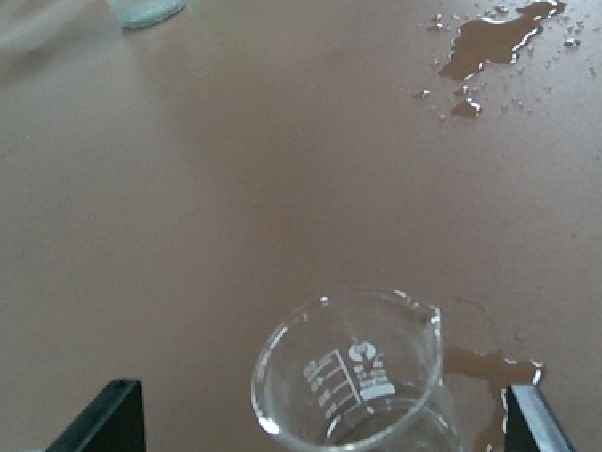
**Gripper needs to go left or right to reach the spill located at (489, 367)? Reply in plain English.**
In the photo, the spill located at (489, 367) is found to the right of the gripper.

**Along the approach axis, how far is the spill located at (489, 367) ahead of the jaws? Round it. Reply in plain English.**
Moving straight along its axis, the tool tip reaches the level of the spill located at (489, 367) after 4 centimeters.

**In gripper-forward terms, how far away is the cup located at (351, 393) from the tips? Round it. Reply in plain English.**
Ignoring sideways offset, the cup located at (351, 393) is ahead of the fingertips along the gripper's axis by 3 centimeters.

